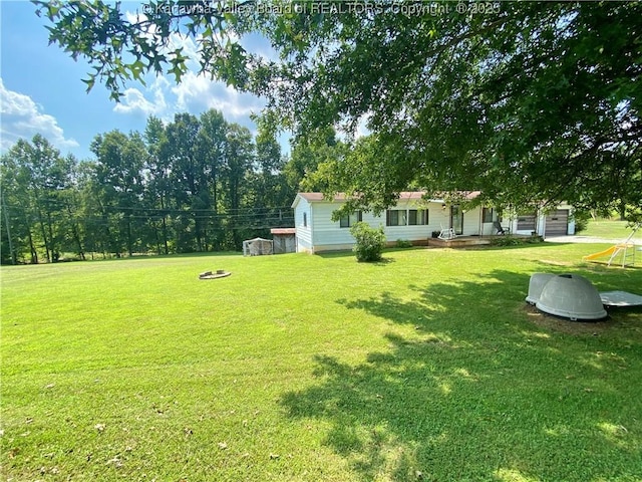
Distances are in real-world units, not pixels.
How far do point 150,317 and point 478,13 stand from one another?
6698 mm

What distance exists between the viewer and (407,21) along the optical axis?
10.7 ft

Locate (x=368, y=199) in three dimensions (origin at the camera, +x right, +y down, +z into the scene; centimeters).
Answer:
(117, -102, 712)

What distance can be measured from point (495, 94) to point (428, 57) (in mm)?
1103

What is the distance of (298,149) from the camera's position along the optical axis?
4.87 m

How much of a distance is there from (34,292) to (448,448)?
10.1 meters

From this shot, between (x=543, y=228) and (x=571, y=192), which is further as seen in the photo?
(x=543, y=228)

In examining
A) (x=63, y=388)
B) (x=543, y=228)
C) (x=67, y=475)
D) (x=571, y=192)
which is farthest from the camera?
(x=543, y=228)

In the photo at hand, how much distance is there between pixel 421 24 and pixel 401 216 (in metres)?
13.6

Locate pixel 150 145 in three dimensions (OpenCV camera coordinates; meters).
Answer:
(-20.06, -11.30, 34.19)

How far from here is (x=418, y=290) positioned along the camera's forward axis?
6.97m

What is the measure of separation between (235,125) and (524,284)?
35711 mm

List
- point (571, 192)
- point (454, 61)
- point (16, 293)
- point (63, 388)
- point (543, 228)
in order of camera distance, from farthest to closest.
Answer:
point (543, 228)
point (16, 293)
point (571, 192)
point (454, 61)
point (63, 388)

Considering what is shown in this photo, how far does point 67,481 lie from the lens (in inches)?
78.1

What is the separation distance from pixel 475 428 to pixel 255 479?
5.81 ft

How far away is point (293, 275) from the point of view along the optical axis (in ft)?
30.1

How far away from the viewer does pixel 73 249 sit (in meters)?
31.5

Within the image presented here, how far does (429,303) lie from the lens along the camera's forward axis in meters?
5.93

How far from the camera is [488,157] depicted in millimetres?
4516

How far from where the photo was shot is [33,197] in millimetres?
30375

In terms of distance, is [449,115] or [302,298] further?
[302,298]

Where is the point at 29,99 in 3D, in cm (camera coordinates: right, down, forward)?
(-1120, -542, 1114)

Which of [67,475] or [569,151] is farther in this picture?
[569,151]
